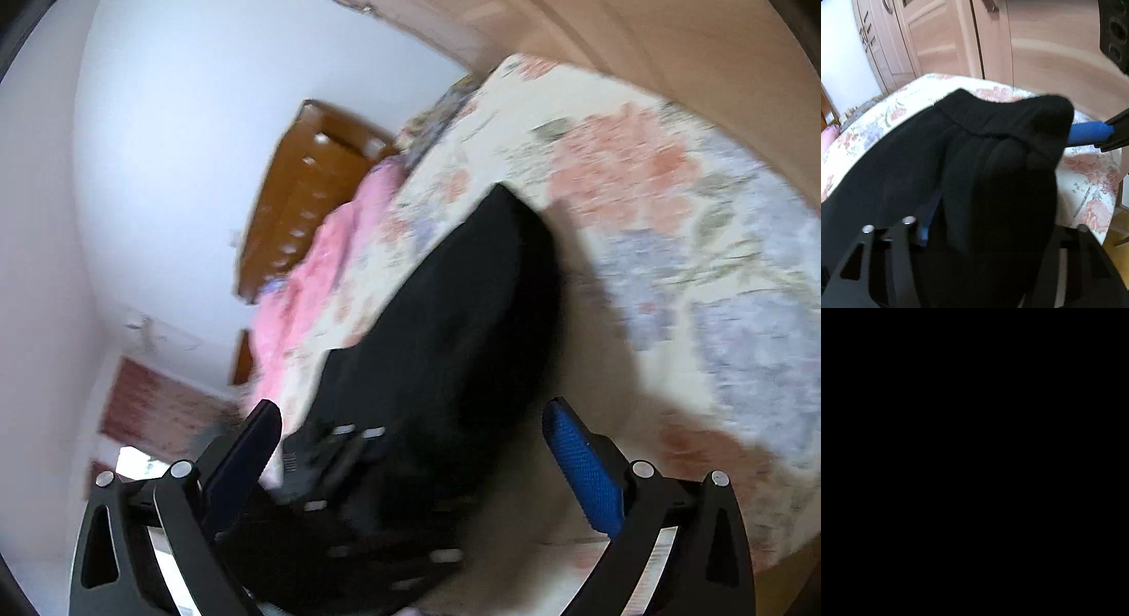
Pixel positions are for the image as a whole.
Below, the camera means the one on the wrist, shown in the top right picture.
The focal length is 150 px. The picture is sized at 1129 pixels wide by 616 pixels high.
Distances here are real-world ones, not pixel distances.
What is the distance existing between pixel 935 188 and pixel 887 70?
1.07 metres

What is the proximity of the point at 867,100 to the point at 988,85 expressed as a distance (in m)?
1.69

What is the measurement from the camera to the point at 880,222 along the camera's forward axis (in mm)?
112

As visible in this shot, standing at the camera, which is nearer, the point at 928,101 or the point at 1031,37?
the point at 1031,37

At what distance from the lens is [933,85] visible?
1.148ft

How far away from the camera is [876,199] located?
127 mm

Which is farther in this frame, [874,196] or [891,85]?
[891,85]

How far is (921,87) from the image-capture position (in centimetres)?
36.4

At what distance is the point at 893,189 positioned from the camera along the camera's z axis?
0.423 ft

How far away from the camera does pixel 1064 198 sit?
4.73 inches

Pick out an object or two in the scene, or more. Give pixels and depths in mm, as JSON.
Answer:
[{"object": "floral bedspread", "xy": [1093, 170], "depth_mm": 131}, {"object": "black pants", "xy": [910, 166], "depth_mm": 138}]

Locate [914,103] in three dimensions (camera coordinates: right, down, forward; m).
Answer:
(-0.140, -0.117, 0.300)

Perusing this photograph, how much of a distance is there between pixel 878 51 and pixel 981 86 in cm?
100.4

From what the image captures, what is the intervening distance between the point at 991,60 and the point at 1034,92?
0.12 metres

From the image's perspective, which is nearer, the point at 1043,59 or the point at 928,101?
the point at 1043,59

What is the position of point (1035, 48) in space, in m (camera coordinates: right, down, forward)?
(0.109, -0.191, 0.194)

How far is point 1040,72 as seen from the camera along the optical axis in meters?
0.23

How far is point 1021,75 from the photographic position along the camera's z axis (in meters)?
0.26
